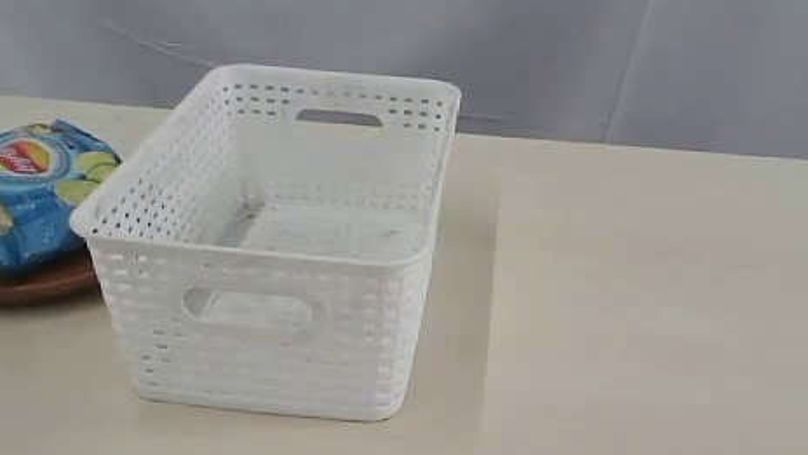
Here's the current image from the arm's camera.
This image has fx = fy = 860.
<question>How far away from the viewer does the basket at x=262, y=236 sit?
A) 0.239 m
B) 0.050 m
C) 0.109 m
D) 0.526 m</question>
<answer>D) 0.526 m</answer>
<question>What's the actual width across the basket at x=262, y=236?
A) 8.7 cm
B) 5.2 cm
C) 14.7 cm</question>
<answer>C) 14.7 cm</answer>
